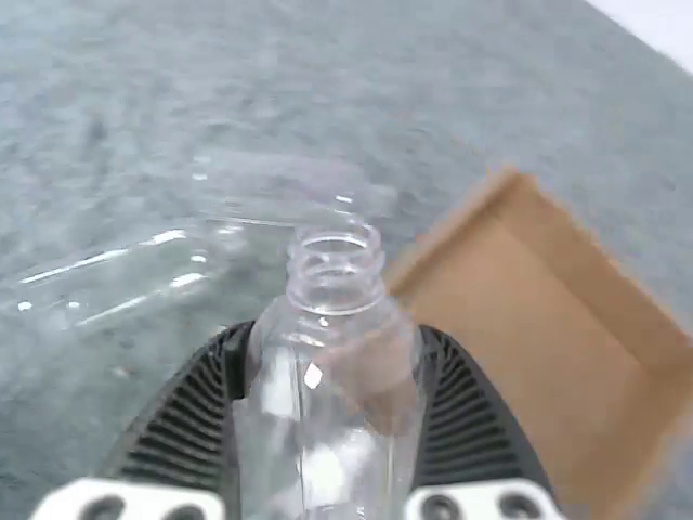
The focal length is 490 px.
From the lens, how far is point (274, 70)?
1.297ft

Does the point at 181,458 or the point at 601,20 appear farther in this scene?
the point at 601,20

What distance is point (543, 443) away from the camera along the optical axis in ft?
1.071

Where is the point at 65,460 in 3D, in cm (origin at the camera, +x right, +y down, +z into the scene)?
(-16.2, 11.2, 27.3)

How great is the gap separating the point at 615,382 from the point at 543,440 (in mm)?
72

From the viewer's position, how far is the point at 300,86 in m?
0.396

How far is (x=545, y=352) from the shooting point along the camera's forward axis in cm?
35.0

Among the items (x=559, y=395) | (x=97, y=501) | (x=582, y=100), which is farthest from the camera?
(x=582, y=100)

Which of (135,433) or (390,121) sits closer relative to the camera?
(135,433)

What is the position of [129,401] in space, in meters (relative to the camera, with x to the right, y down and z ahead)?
(-0.133, 0.083, 0.288)

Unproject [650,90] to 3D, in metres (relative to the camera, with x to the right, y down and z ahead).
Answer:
(0.276, -0.160, 0.459)

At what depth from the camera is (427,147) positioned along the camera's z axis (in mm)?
400

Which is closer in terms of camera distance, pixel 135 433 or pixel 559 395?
pixel 135 433

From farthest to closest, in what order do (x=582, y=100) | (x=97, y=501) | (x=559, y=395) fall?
(x=582, y=100)
(x=559, y=395)
(x=97, y=501)

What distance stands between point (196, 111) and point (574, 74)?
1.110ft

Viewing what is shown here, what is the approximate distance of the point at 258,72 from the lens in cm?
39.1

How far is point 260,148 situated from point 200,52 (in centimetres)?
9.5

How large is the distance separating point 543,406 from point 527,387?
0.051ft

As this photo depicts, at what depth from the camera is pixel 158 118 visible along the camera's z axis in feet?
1.159

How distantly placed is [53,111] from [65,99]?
12mm

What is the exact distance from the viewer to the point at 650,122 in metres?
0.449

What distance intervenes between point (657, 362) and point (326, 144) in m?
0.290

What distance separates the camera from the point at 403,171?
38.8 cm
